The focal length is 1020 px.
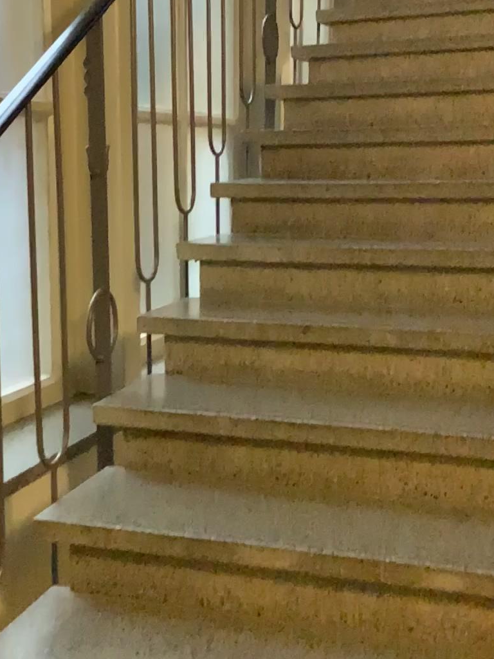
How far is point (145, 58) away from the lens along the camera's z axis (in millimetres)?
3203

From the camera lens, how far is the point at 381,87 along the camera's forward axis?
12.3 ft

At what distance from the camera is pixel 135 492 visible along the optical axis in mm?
2323

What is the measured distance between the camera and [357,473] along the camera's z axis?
2.28 m

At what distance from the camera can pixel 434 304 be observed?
2666 mm

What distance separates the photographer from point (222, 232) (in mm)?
3084

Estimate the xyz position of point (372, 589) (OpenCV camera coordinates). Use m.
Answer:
(0.23, 0.49, 1.96)

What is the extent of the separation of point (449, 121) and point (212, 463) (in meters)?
1.68

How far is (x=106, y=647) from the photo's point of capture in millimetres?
1910

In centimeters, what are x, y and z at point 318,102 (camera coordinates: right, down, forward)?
(26, -84, 375)

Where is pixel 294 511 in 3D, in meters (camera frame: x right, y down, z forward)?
(0.10, 0.39, 2.19)

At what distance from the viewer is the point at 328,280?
9.24 feet

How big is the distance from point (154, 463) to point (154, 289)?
85 cm

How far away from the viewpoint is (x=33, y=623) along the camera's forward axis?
6.51ft
